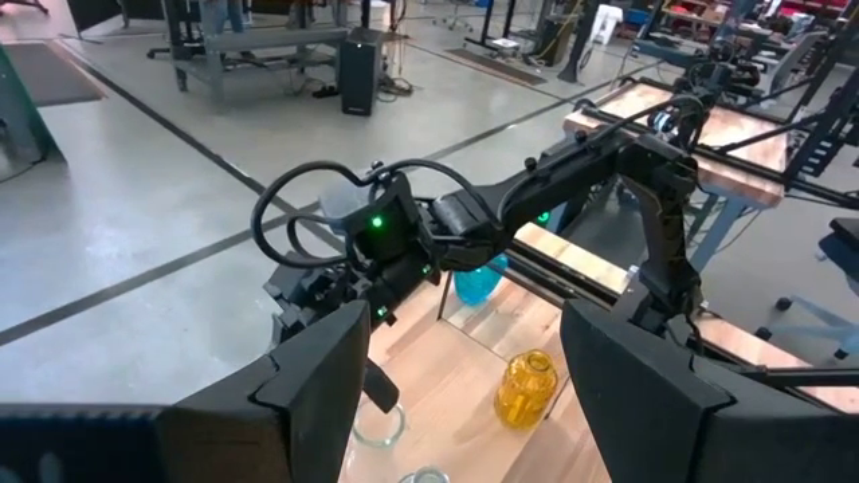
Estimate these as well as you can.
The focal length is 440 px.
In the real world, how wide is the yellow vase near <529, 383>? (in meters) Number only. 0.060
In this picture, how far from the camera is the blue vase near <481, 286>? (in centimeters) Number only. 73.2
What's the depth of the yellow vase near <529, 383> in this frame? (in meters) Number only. 0.494
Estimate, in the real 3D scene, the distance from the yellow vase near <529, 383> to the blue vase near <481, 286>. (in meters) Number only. 0.255
